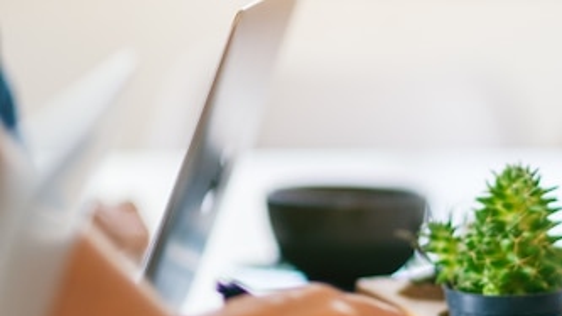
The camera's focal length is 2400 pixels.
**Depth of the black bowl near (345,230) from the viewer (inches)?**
59.3 in

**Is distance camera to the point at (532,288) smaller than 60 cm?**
no

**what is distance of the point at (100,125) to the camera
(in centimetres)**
89.5 cm

